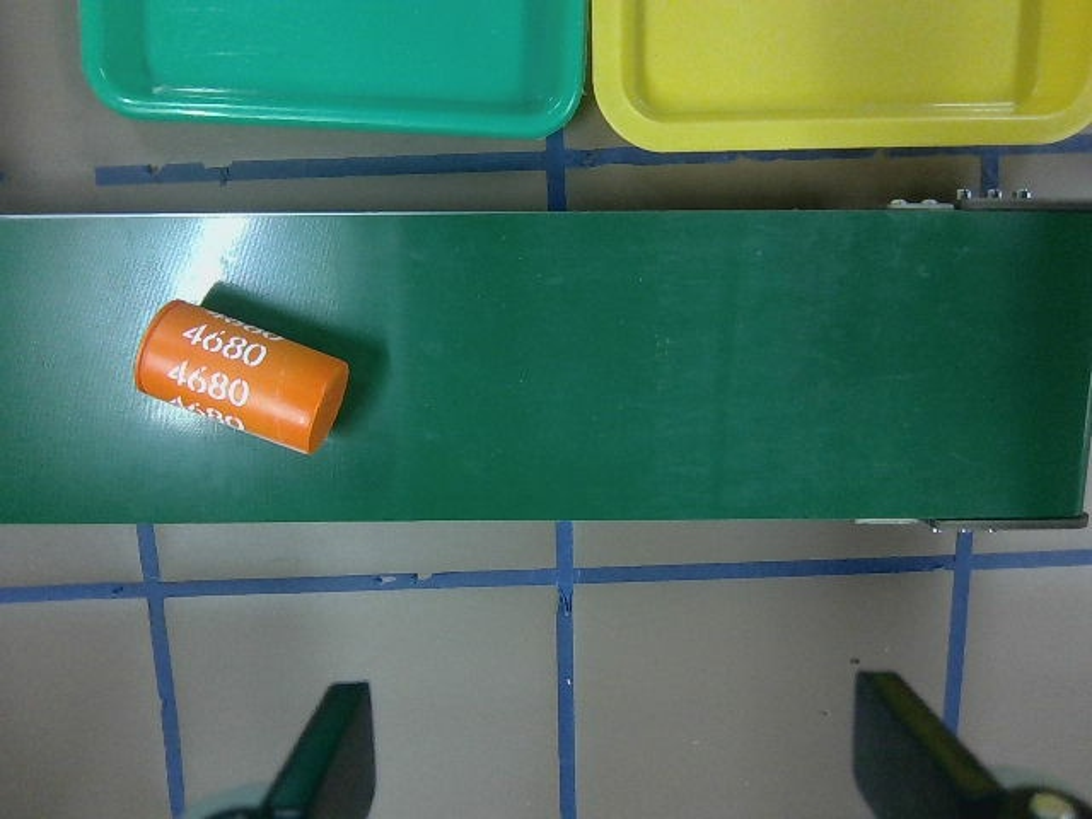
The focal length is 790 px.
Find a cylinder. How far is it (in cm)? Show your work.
Position in the image: (229, 371)
Opposite edges: (144, 339), (337, 412)
Size in pixels = √((337 - 144)² + (412 - 339)²) = 206 px
Physical size ≈ 9.0 cm
Distance from the camera = focal length × physical size / size in pixels = 790 × 9.0 / 206 = 34.5 cm
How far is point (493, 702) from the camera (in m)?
0.49
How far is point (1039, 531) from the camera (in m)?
0.47
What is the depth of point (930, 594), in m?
0.48
